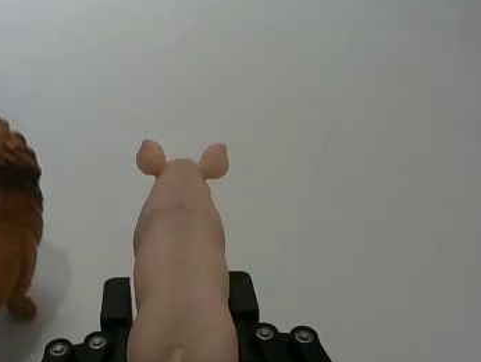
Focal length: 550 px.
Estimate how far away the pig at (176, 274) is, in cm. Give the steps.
Real size: about 2.6 cm
Edge pixels: (134, 274), (227, 274)
Size in pixels = 227 - 134 = 93 px
Distance = focal length * real size / size in pixels = 550 * 2.6 / 93 = 15.4 cm
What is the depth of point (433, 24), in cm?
41.3
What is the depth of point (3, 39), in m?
0.373
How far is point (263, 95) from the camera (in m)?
0.339
